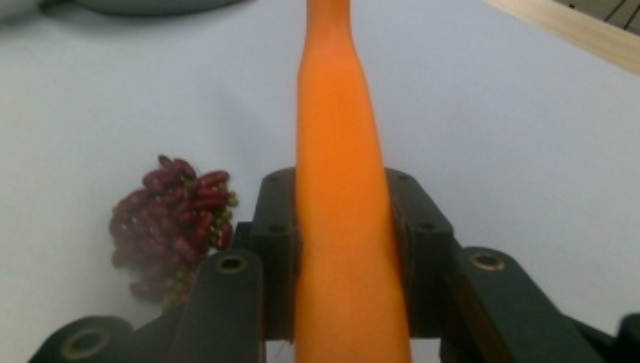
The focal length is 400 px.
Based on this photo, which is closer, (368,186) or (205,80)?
(368,186)

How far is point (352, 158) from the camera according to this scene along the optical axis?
91 millimetres

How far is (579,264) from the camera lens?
0.591 feet

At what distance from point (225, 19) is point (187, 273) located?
21.8 centimetres

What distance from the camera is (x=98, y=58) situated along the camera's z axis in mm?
264

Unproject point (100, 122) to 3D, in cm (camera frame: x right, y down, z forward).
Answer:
(-12.9, -3.5, 22.3)

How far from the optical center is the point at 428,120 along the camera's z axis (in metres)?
0.237

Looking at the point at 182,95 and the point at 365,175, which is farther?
the point at 182,95

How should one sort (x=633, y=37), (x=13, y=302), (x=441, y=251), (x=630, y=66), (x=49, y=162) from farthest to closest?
(x=633, y=37) > (x=630, y=66) > (x=49, y=162) > (x=13, y=302) > (x=441, y=251)

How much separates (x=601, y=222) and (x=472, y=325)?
17.5cm

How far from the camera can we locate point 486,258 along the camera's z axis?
7.2cm

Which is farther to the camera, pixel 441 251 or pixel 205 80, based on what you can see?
pixel 205 80

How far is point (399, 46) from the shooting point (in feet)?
0.942

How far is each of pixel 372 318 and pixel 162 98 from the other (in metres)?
0.212

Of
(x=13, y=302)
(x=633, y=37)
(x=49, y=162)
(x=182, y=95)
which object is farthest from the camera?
(x=633, y=37)

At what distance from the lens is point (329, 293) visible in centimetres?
7.7

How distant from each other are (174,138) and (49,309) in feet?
0.338

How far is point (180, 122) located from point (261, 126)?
4.8 cm

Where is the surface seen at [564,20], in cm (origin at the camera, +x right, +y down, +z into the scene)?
(22.0, -14.5, 36.3)

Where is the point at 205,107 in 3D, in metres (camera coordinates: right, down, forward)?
(-0.069, -0.045, 0.235)

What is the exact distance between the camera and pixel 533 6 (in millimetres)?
378

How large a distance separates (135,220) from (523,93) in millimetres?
241

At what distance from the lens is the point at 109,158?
20.6 centimetres
